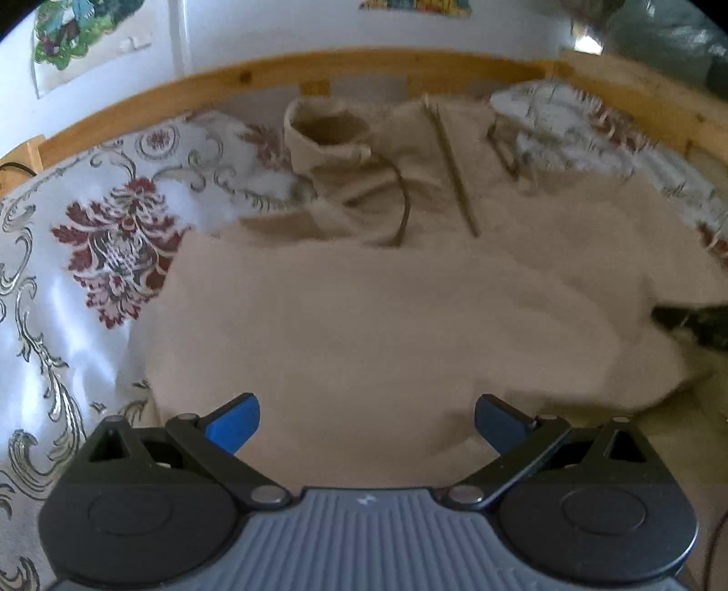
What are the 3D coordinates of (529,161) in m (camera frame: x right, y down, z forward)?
(0.208, -0.198, 0.365)

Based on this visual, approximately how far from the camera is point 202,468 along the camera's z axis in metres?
0.066

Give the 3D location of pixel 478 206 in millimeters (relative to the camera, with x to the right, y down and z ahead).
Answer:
(105, -103, 294)

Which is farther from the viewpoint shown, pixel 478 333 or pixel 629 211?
pixel 629 211

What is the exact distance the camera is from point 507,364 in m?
0.203

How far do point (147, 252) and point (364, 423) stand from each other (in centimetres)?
25.6

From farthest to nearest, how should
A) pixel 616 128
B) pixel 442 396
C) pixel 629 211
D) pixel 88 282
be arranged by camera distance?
pixel 616 128 → pixel 629 211 → pixel 88 282 → pixel 442 396

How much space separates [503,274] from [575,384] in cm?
11.2

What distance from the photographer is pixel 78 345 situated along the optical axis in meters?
0.183

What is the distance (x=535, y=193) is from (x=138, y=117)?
55.4 cm

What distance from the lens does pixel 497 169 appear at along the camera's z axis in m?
0.302

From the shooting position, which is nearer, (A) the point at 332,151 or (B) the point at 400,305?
(B) the point at 400,305

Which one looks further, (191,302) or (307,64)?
(307,64)

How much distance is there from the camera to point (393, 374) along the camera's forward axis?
0.670 ft

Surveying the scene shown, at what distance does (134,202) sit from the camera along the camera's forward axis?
0.284 meters

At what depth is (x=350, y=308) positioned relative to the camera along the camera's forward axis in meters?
0.242

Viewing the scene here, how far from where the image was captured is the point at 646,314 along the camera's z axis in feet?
0.709

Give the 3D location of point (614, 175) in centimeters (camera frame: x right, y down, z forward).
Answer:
(31.4, -17.8, 31.6)

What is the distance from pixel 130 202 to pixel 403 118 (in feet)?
0.962

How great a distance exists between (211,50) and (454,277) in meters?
0.524

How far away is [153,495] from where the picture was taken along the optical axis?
0.051 meters

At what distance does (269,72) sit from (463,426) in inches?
20.37

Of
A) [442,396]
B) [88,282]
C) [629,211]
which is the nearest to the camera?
[442,396]
